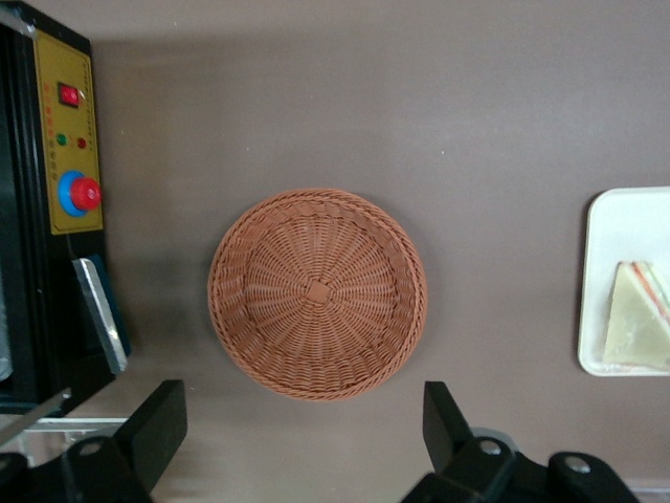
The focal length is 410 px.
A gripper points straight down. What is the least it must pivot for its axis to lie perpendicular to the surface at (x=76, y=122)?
87°

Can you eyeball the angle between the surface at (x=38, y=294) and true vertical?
39°

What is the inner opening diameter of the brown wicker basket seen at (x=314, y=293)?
27.4cm

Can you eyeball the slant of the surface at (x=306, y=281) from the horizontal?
3°

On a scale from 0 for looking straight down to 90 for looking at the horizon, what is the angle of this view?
10°

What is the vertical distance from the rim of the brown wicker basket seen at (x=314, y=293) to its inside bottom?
4.5cm

